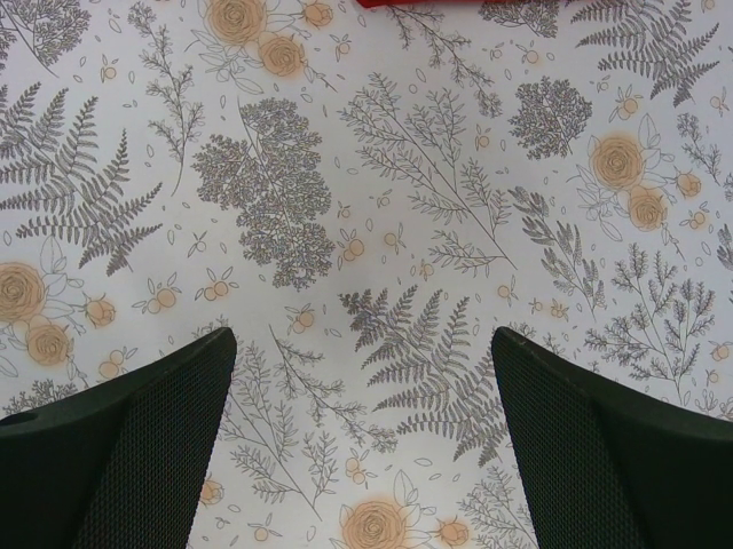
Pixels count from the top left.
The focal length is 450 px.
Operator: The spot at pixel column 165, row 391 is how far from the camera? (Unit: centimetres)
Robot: 9.8 centimeters
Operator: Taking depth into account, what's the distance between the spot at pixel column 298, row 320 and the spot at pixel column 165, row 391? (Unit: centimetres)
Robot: 20.9 centimeters
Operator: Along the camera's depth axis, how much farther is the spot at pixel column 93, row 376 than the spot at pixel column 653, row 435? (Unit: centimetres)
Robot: 23.1 centimeters
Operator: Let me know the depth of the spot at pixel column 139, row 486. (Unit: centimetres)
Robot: 8.8 centimeters
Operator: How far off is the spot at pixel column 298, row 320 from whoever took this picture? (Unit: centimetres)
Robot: 30.7 centimeters
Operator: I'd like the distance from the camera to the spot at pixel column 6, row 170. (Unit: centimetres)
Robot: 29.4 centimeters
